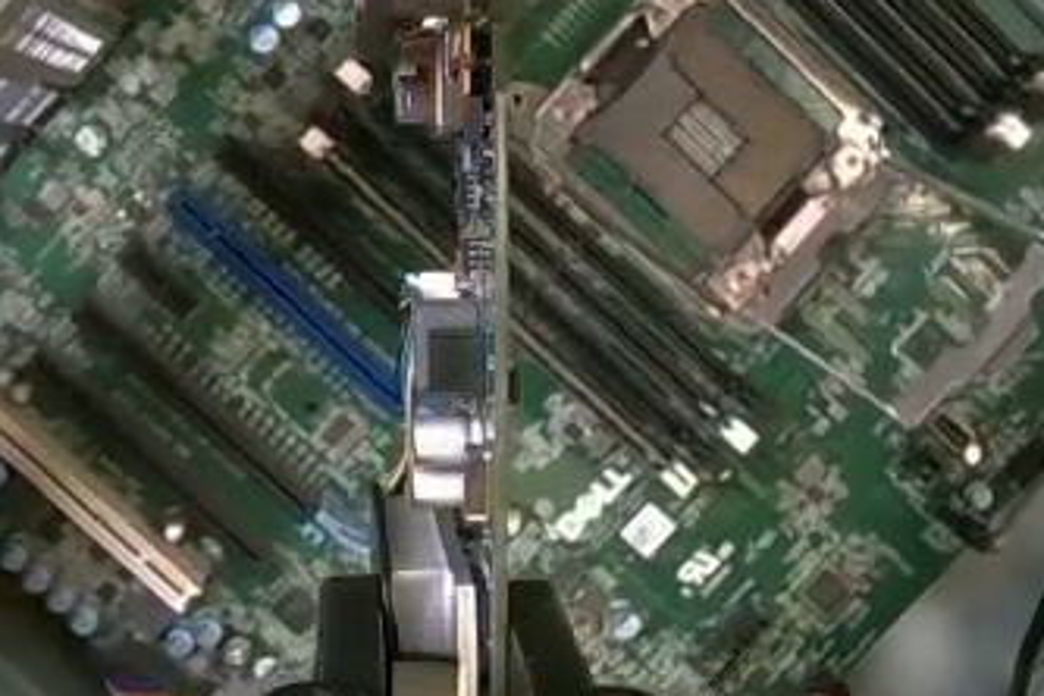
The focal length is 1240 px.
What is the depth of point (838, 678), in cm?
36.3
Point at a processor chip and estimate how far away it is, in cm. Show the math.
Location: (694, 126)
Endpoints: (634, 66), (776, 208)
Size in pixels = √((776 − 634)² + (208 − 66)²) = 201 px
True size ≈ 5.8 cm
Depth = focal length × true size ÷ size in pixels = 1240 × 5.8 ÷ 201 = 35.8 cm
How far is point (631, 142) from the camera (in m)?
0.352
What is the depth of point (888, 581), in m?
0.362
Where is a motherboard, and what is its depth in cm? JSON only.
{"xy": [854, 246], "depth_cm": 35.6}
